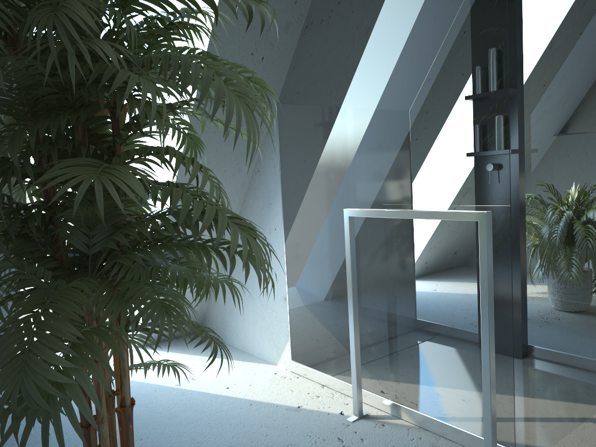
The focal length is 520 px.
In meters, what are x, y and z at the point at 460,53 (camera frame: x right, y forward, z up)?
(0.54, 1.72, 0.57)

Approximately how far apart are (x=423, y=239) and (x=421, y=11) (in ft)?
2.67

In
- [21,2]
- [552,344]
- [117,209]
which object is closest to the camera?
[117,209]

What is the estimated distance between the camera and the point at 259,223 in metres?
2.77

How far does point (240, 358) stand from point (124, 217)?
194 cm

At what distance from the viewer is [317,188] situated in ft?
7.75

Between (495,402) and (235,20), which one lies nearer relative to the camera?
(495,402)

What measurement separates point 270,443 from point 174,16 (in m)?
1.52

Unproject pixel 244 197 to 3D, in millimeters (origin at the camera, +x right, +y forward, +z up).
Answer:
(-295, 2858, 147)

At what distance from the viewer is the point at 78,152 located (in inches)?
44.5

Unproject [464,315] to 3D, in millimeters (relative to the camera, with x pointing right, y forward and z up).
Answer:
(584, 1806, -321)

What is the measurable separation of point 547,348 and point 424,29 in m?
1.75

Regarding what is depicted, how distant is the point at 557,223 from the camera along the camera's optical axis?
2.52 meters

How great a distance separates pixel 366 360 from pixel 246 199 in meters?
1.12

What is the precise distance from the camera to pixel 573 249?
2.47 metres

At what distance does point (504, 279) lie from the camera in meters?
1.67

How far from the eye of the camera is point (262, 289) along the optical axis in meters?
2.81

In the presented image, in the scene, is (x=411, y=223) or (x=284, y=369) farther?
(x=284, y=369)

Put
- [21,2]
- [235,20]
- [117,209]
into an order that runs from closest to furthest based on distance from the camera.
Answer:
[117,209] < [21,2] < [235,20]

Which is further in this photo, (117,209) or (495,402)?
(495,402)

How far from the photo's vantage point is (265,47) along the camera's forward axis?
230cm

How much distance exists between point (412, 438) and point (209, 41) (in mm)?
1762

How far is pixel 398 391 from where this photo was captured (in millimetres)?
2089
